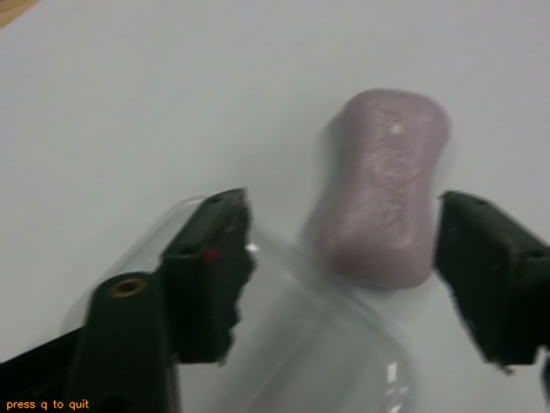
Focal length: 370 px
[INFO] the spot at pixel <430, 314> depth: 15.9 centimeters.
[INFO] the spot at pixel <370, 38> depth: 21.8 centimeters.
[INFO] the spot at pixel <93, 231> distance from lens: 19.3 centimeters.
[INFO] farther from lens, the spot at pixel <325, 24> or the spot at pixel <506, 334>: The spot at pixel <325, 24>.
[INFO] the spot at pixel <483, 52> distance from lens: 20.5 centimeters.
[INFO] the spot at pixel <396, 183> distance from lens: 15.0 centimeters.
